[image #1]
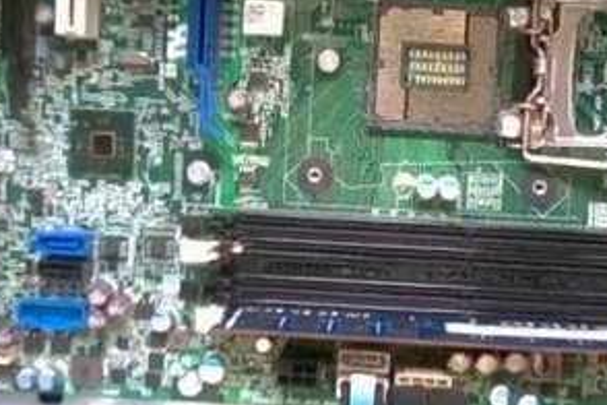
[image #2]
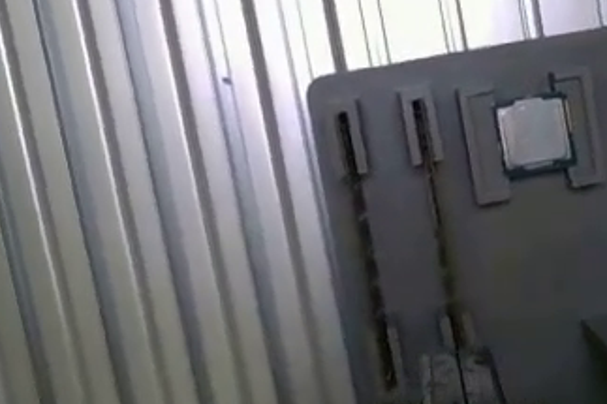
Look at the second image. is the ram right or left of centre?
right
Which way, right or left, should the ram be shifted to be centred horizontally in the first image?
left
